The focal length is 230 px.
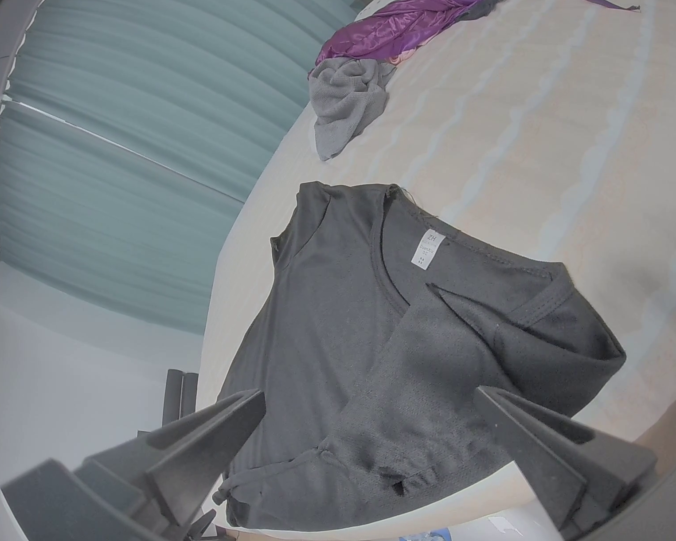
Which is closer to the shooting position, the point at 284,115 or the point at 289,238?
the point at 289,238

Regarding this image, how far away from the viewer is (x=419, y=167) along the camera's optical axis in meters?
0.215

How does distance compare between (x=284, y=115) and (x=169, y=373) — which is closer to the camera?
(x=284, y=115)

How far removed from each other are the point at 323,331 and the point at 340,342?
0.032m

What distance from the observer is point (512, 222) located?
0.416 ft

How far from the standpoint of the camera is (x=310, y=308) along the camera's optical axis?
279 mm

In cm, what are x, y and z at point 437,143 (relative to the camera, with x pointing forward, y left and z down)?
(20.6, -10.0, -13.2)

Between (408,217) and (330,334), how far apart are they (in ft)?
0.460

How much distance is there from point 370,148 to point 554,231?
26.9 centimetres

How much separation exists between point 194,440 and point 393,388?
0.125 m

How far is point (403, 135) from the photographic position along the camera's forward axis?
25.8cm

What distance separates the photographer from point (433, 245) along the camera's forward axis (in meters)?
0.169

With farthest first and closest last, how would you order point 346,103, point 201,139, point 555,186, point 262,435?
point 201,139 > point 346,103 > point 262,435 > point 555,186

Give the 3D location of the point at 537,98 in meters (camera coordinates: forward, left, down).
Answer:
(0.123, -0.166, -0.152)

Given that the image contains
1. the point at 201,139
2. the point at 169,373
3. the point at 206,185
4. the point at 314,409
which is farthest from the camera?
the point at 169,373

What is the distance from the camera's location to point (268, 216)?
0.652 m

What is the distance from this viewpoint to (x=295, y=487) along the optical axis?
0.612 ft

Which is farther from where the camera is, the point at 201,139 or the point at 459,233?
the point at 201,139

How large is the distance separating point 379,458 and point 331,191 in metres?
0.302

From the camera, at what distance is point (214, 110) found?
120.3 centimetres

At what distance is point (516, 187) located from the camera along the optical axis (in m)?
0.130

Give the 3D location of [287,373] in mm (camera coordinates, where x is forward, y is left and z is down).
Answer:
(275, 67, 130)

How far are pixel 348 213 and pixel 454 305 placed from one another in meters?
0.180
